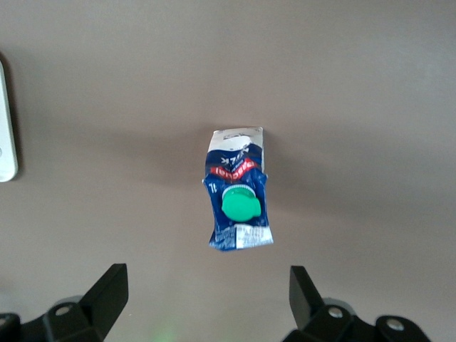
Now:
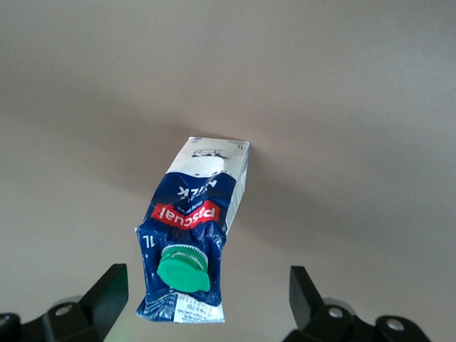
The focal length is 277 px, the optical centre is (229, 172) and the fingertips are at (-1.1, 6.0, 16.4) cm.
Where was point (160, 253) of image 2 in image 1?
[221, 196]
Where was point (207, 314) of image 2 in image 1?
[260, 236]
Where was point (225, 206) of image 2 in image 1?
[259, 162]
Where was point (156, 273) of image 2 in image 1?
[221, 210]
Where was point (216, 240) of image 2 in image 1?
[260, 179]
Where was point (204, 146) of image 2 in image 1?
[229, 133]
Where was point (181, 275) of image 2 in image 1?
[239, 206]
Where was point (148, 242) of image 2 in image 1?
[212, 188]
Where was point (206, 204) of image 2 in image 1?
[247, 160]
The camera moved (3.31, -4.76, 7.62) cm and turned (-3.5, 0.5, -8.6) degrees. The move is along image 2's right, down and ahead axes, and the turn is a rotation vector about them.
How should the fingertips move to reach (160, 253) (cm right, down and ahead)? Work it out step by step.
Same point in image 1: (221, 196)
Lens distortion: small
With the camera's turn undone = (221, 196) rotated by (3.5, -0.5, 8.6) degrees = (216, 177)
Parallax in y = 177 − 253 = -76 px
Pixels from centre = 177 − 172 = 5 px
Depth = (focal length × move down − pixels from centre × move ahead) / parallax = (277 × (-4.76) − 5 × 7.62) / (-76) = (-1318.52 − 38.1) / (-76) = -1356.62 / (-76) = 17.9 cm
Right of the camera = (x − centre x) × depth / focal length = (160 − 229) × 17.9 / 277 = -4.5 cm
Down from the camera = (y − centre y) × depth / focal length = (253 − 172) × 17.9 / 277 = 5.2 cm
From the fingertips = (right, down, depth) − fingertips = (-4.5, 5.2, 17.9) − (-1.1, 6.0, 16.4) = (-3.4, -0.8, 1.5) cm
Is that point where the fingertips would close? no
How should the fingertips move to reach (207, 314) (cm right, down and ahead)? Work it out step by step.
Same point in image 1: (260, 236)
Lens distortion: small
With the camera's turn undone = (260, 236) rotated by (3.5, -0.5, 8.6) degrees = (249, 222)
Parallax in y = 222 − 314 = -92 px
Pixels from centre = 222 − 172 = 50 px
Depth = (focal length × move down − pixels from centre × move ahead) / parallax = (277 × (-4.76) − 50 × 7.62) / (-92) = (-1318.52 − 381) / (-92) = -1699.52 / (-92) = 18.5 cm
Right of the camera = (x − centre x) × depth / focal length = (207 − 229) × 18.5 / 277 = -1.5 cm
Down from the camera = (y − centre y) × depth / focal length = (314 − 172) × 18.5 / 277 = 9.5 cm
From the fingertips = (right, down, depth) − fingertips = (-1.5, 9.5, 18.5) − (-1.1, 6.0, 16.4) = (-0.4, 3.5, 2.1) cm
Is that point where the fingertips would close? no
